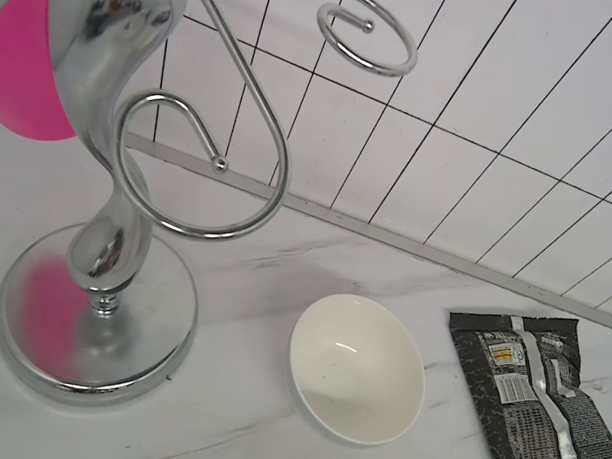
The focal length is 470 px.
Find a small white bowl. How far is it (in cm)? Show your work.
Position in the image: (355, 363)
Endpoints: (299, 397), (412, 341)
Span in pixels = √((412 - 299)² + (397 - 341)²) = 126 px
True span ≈ 10.9 cm
Distance = focal length · true span / span in pixels = 470 · 10.9 / 126 = 40.7 cm
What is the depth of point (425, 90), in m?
0.46
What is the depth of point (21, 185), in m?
0.43
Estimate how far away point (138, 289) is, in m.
0.40
